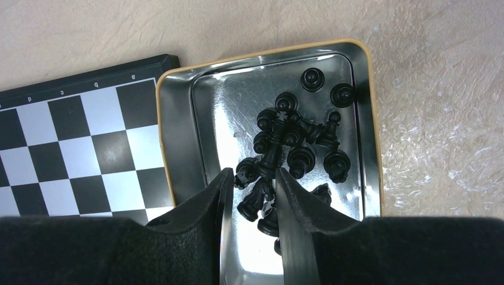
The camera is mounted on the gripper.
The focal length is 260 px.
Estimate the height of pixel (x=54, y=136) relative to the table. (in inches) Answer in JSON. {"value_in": 0.7}
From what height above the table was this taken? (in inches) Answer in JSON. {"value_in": 7.2}
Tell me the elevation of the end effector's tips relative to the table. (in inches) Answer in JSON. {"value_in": 1.7}
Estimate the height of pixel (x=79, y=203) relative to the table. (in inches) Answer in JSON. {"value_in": 0.7}
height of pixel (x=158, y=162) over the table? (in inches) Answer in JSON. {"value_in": 0.6}
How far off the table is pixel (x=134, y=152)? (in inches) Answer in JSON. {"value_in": 0.6}
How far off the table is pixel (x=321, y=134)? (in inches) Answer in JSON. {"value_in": 0.6}
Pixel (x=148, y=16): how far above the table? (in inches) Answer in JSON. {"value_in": 0.0}
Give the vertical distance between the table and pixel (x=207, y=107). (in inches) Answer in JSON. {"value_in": 0.0}
